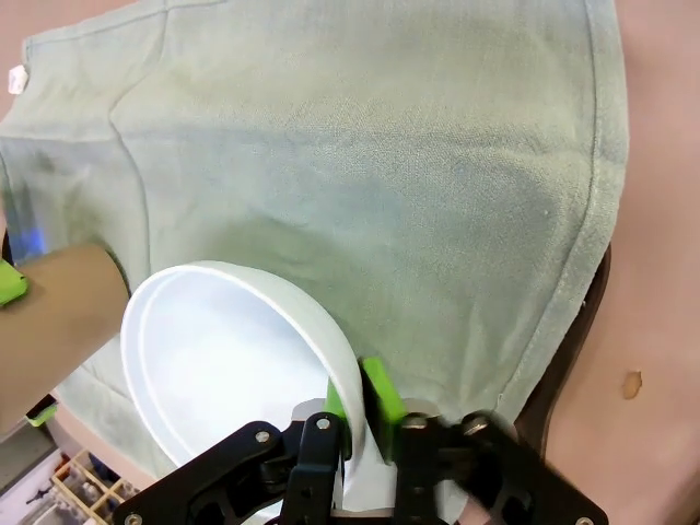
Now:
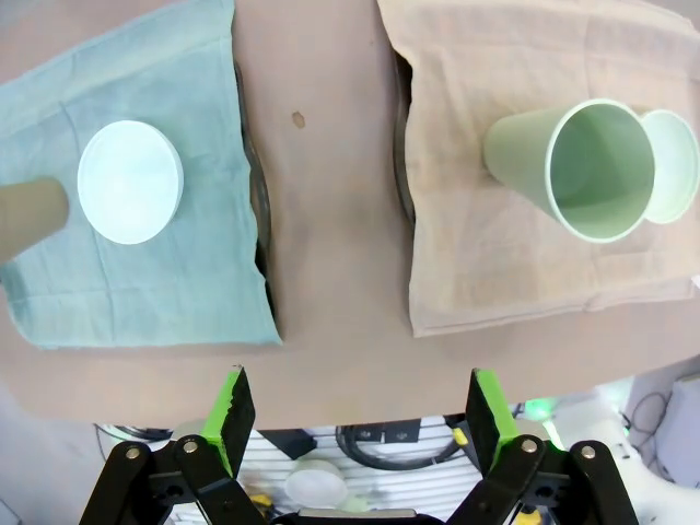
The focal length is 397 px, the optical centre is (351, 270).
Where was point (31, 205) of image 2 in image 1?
[44, 329]
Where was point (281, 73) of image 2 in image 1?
[655, 284]
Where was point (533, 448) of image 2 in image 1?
on the gripper
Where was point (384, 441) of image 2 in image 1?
out of view
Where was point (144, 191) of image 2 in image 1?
hidden
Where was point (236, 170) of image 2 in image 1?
hidden
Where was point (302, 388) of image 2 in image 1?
out of view
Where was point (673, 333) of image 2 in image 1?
out of view
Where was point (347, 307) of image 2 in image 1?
out of view
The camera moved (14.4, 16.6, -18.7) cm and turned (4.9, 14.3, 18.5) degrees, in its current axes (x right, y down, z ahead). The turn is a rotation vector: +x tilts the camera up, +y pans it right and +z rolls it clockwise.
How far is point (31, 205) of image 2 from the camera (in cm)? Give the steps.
Match in image 1: (44, 329)
Lens distortion: too large to triangulate
Depth by eye ≈ 30.4 cm
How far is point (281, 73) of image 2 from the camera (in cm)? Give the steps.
Match in image 1: (655, 284)
Lens distortion: too large to triangulate
Depth by eye ≈ 33.2 cm
